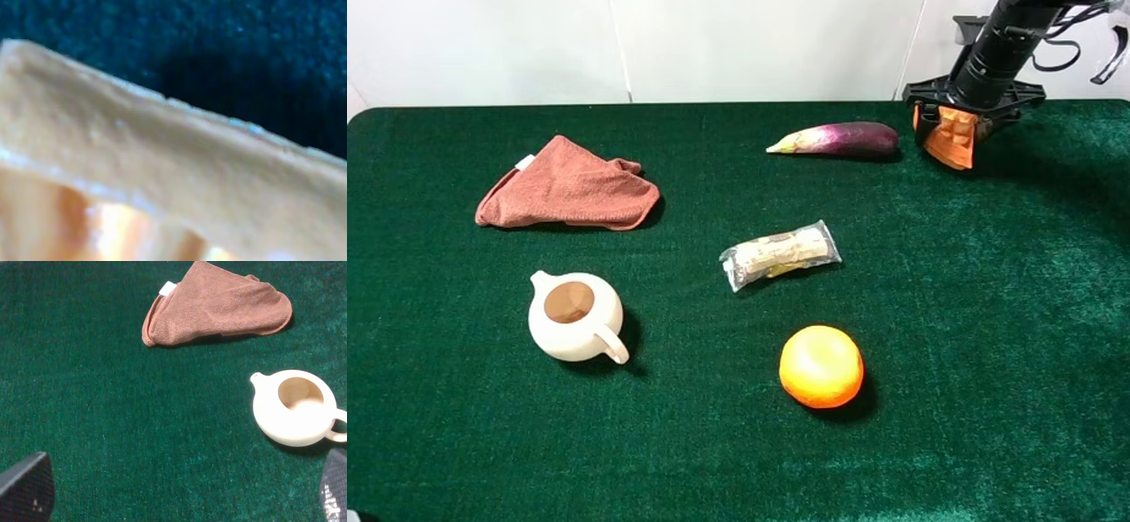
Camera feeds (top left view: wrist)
**Give the 3D distance separating pixel (237, 80) and pixel (346, 128). Roughly is fine.**
1 inch.

**I want to know how far pixel (323, 108) is from the camera. Roughly is fine.**
5 inches.

**Along the viewing direction, how far away is pixel (237, 80)? Roughly is fine.**
5 inches.

**For this image, determine the depth of pixel (263, 119). Roughly is fine.**
5 inches.

